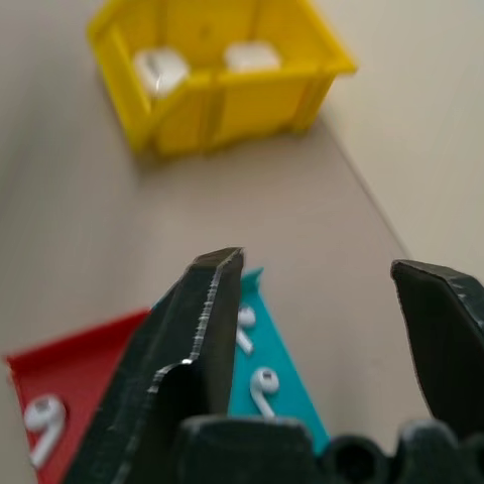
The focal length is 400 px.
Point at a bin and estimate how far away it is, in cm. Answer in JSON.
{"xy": [215, 101], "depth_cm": 25.8}
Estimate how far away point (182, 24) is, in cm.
31.0
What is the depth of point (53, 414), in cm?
20.0
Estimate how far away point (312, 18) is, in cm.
32.2
